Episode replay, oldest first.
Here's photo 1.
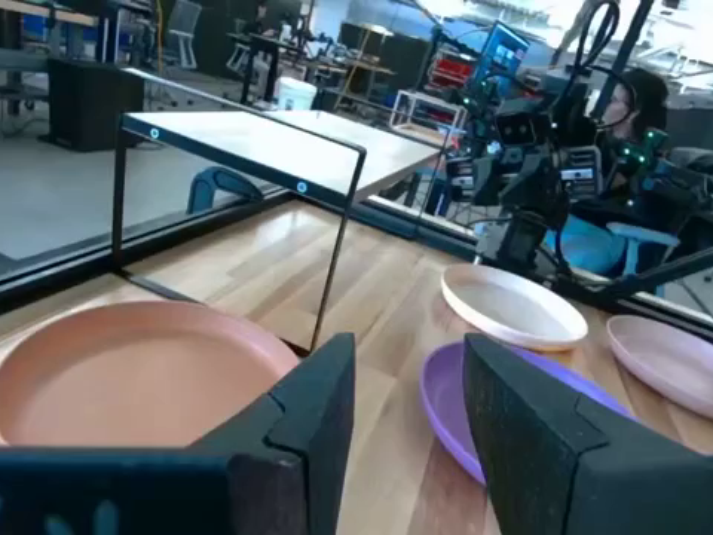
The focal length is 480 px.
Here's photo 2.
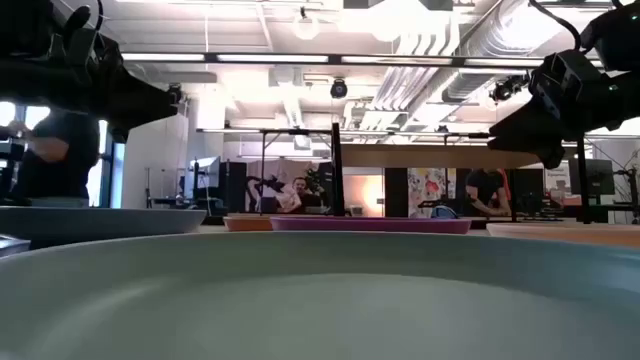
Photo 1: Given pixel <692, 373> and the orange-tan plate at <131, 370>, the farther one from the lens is pixel <692, 373>.
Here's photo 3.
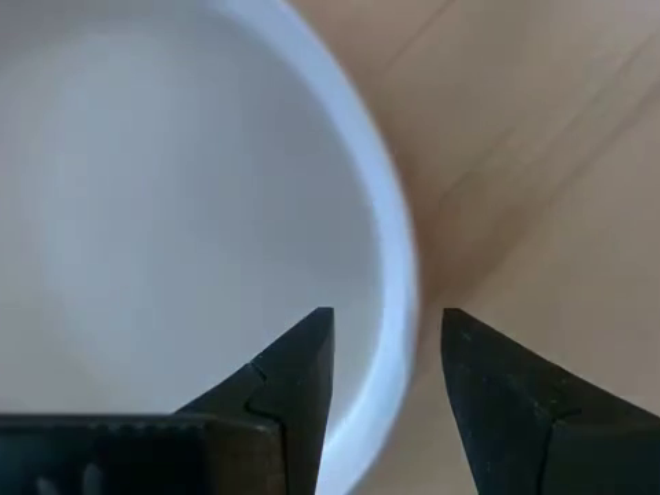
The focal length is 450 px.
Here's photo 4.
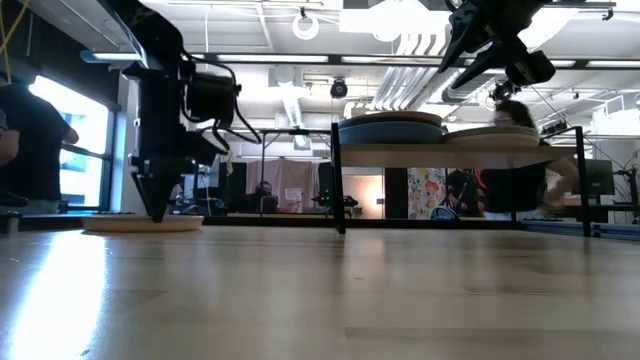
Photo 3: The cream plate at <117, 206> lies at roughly 13 centimeters from the camera.
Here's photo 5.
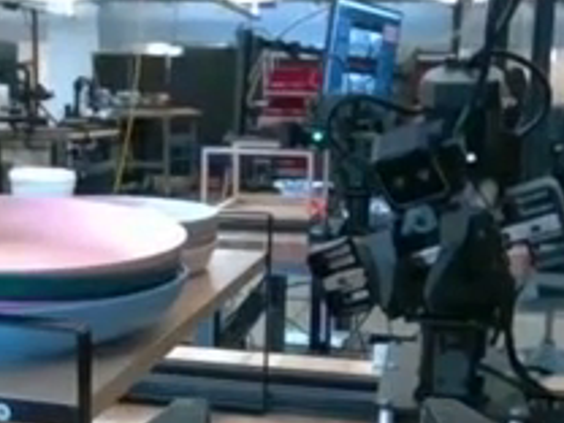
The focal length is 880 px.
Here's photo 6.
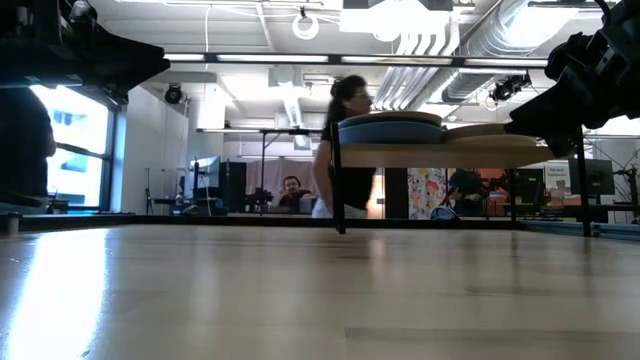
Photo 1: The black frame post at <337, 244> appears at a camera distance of 35 centimeters.
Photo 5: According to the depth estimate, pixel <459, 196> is 62 centimeters from the camera.
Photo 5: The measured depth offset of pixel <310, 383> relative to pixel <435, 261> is 22 centimeters.
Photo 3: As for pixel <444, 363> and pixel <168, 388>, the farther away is pixel <168, 388>.
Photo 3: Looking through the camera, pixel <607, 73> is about 10 centimeters away.
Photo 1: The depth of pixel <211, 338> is 40 centimeters.
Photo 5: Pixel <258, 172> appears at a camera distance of 251 centimeters.
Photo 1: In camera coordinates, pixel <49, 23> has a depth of 338 centimeters.
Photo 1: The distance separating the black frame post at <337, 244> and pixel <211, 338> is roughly 13 centimeters.
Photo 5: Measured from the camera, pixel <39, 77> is 524 centimeters away.
